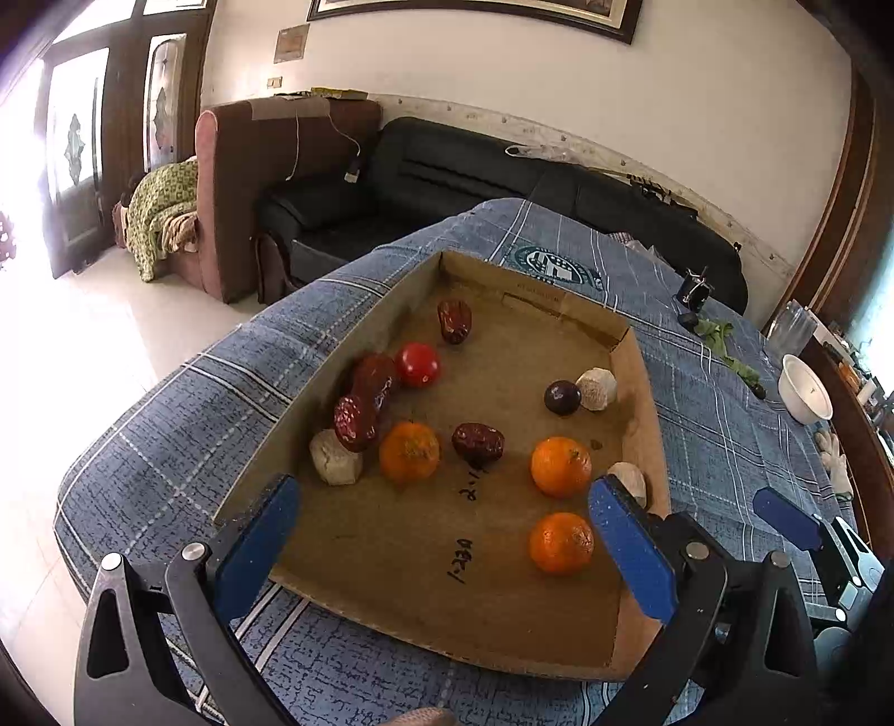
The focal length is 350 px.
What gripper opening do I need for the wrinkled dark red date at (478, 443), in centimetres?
about 3.1 centimetres

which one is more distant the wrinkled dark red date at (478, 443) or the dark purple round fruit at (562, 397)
the dark purple round fruit

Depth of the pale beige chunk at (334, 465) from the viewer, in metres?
about 0.157 metres

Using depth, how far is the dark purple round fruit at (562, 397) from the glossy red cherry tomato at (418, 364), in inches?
about 4.0 inches

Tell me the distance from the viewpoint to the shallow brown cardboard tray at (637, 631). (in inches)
about 4.6 inches

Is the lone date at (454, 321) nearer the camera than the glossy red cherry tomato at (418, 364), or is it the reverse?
the glossy red cherry tomato

